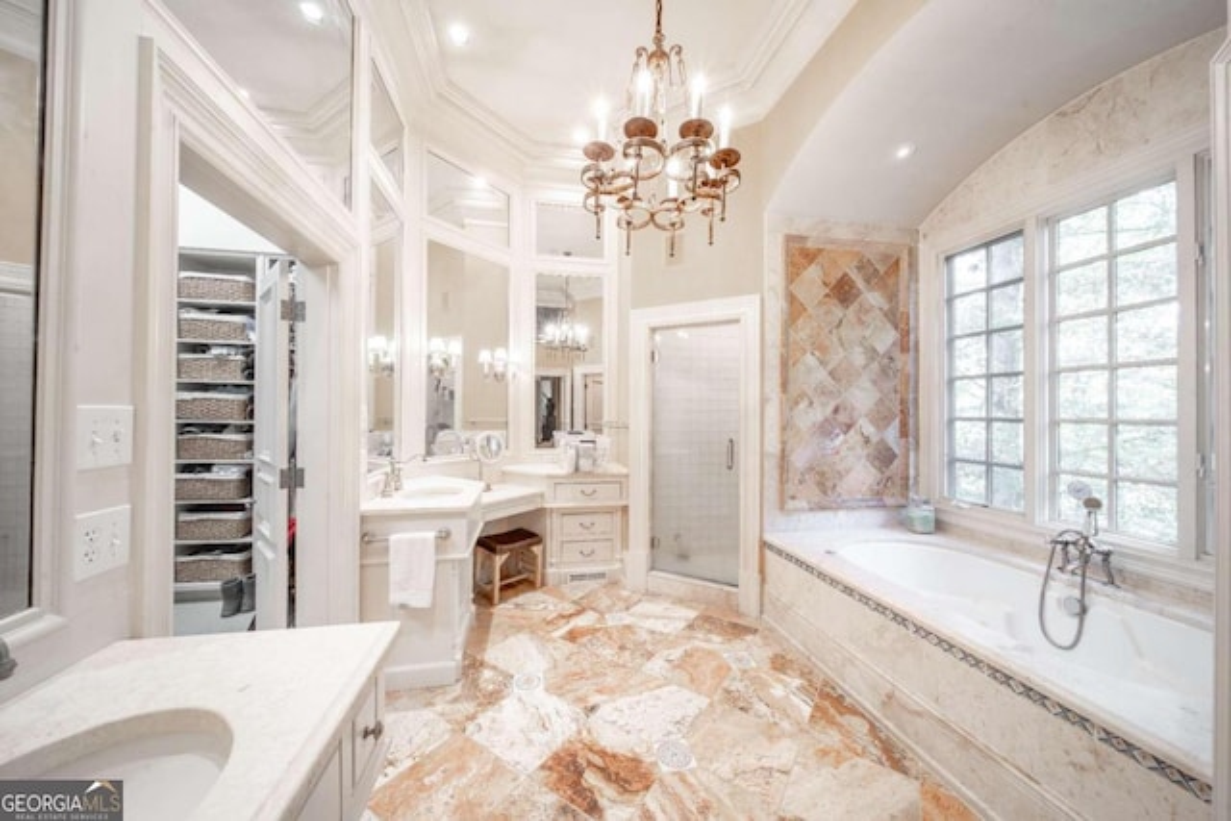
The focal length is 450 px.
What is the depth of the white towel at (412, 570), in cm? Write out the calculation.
Opposite edges: (412, 532), (412, 608)
Real size: about 35.0 cm
Apparent size = 608 - 532 = 76 px
Distance from the camera = focal length * real size / apparent size = 450 * 35.0 / 76 = 207.2 cm
